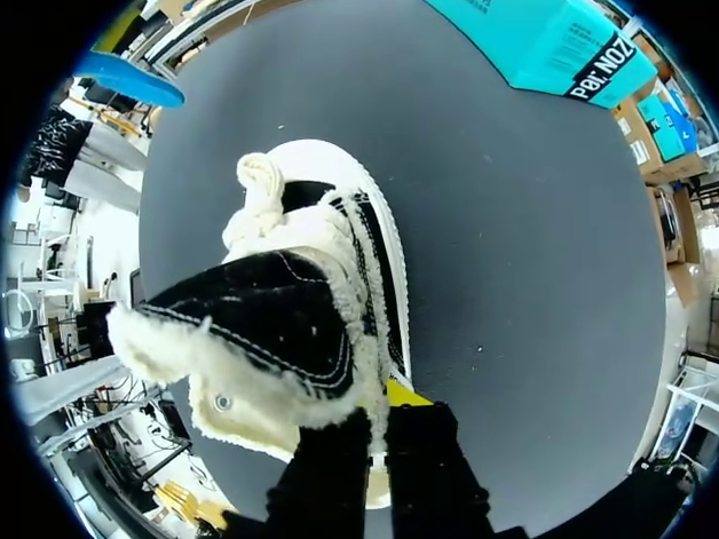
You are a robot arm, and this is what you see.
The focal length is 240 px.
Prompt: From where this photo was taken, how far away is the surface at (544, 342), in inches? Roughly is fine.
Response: 6

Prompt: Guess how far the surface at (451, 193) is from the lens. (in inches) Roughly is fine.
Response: 7

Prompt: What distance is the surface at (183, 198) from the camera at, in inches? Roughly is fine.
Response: 8

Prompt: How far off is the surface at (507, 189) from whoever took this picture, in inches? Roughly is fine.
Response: 6

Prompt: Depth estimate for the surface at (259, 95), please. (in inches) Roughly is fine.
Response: 8

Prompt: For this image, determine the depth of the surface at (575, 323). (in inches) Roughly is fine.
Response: 6

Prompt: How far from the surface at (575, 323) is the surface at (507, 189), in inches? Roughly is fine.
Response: 5

